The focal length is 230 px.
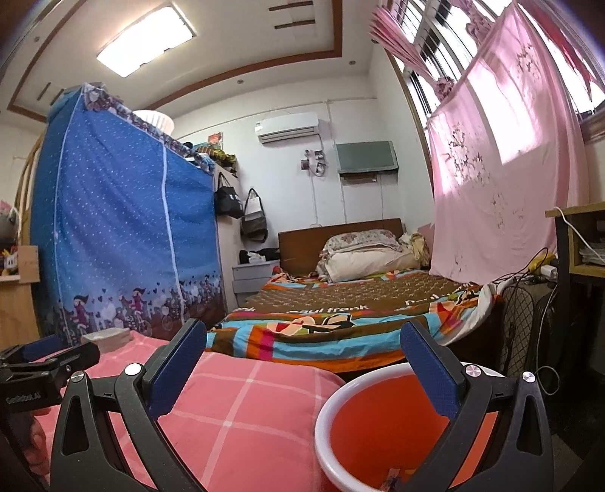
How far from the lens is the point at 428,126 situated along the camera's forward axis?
149.2cm

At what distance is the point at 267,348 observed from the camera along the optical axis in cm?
64.9

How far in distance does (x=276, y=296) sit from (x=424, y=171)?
1633 mm

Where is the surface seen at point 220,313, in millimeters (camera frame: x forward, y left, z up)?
(1865, 677, -515)

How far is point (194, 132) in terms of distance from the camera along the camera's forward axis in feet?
9.724

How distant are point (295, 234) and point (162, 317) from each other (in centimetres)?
180.5

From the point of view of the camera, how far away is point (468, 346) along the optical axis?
531mm

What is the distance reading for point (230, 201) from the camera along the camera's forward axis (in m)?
2.086

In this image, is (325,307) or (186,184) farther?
(186,184)

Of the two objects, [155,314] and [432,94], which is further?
[432,94]

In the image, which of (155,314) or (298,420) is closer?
(298,420)

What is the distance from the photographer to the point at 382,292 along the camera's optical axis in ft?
4.318

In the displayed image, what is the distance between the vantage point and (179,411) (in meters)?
0.212

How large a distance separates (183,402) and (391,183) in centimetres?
286.2

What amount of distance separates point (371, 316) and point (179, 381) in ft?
2.940

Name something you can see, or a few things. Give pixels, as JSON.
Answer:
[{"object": "desk", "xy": [582, 242]}]

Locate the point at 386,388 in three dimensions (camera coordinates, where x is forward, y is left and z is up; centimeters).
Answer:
(31.2, -13.9, -21.8)

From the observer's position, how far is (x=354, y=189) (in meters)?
2.652
